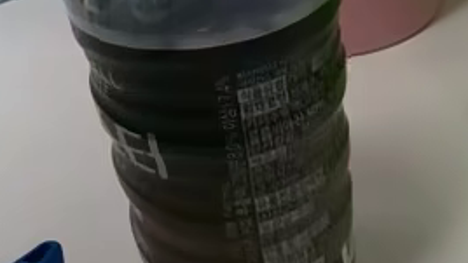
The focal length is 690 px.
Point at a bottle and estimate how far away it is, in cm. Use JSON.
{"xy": [217, 56], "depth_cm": 14.6}
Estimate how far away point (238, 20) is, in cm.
14.6
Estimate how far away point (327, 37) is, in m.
0.164
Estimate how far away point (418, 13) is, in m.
0.365
